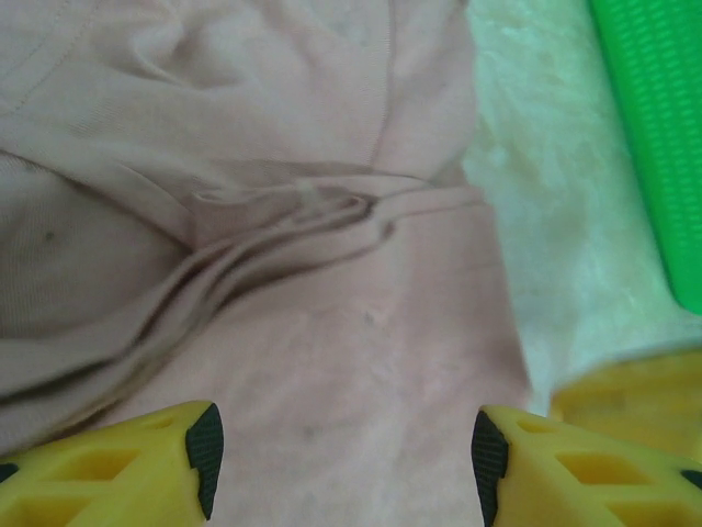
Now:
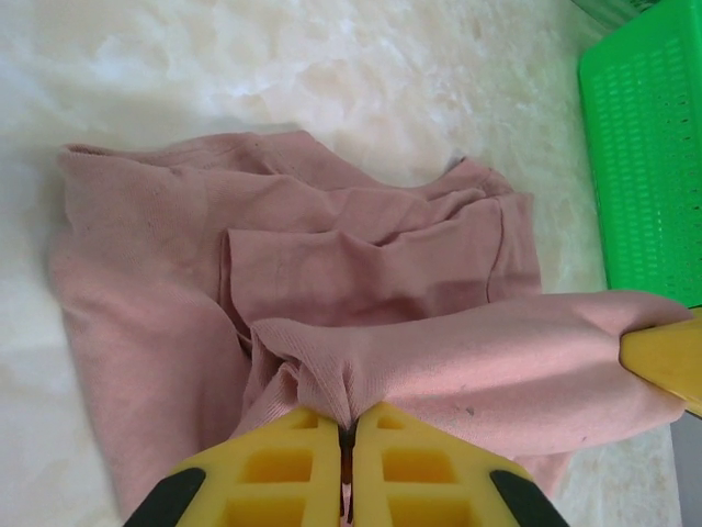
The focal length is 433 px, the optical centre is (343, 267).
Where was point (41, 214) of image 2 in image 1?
out of view
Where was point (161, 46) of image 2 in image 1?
out of view
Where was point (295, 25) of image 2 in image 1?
out of view
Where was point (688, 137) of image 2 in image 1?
out of view
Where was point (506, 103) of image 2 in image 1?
[486, 28]
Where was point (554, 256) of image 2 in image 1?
[576, 211]
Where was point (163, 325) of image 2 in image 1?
out of view
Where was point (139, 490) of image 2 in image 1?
out of view
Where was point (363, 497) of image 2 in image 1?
on the gripper
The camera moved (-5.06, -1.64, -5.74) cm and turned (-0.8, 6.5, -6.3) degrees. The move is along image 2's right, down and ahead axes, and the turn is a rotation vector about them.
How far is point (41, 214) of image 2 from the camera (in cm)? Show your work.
Match in image 1: out of view, so can't triangulate
Depth by eye: about 13.1 cm
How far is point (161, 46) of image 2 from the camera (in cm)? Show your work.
Match in image 1: out of view, so can't triangulate
Depth by eye: about 15.8 cm
